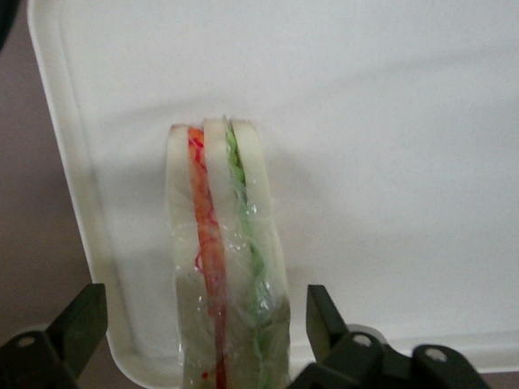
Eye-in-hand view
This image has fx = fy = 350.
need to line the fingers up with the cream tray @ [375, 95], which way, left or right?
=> Right
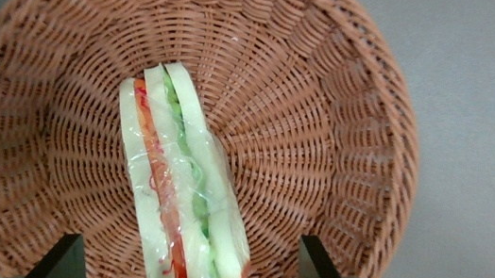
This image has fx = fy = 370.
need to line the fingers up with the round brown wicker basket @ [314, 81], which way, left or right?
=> Right
